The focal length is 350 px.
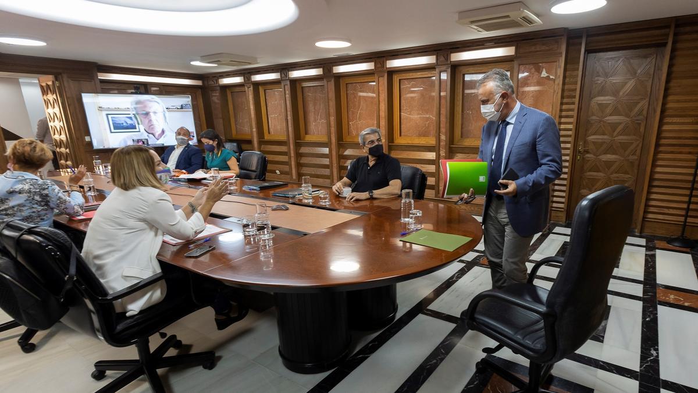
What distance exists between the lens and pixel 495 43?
4.29 meters

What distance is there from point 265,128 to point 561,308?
6588mm

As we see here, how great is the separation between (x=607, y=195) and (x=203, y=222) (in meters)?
1.81

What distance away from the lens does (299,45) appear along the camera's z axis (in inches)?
175

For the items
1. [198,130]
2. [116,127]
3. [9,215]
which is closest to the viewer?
[9,215]

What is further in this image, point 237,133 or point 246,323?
point 237,133

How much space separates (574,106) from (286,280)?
4.08 m

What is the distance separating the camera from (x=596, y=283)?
1254 millimetres

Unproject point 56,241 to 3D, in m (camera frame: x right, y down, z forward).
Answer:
(-1.20, 0.18, 1.42)

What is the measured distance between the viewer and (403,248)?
166cm

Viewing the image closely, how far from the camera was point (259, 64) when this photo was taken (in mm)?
6242

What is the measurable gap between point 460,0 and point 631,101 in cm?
249

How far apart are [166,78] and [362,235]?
20.9ft

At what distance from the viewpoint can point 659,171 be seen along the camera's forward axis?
371 centimetres

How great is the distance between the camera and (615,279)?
287cm

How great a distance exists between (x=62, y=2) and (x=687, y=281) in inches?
228

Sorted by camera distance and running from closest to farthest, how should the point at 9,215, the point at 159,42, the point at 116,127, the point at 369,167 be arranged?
the point at 9,215, the point at 369,167, the point at 159,42, the point at 116,127

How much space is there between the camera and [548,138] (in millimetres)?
1840

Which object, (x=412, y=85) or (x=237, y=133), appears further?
(x=237, y=133)

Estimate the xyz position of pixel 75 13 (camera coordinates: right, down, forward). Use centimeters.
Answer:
(-249, -166, 316)

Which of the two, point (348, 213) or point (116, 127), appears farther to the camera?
point (116, 127)

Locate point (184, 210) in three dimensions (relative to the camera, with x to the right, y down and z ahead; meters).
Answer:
(-0.97, 0.08, 2.04)

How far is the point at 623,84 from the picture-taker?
12.6ft
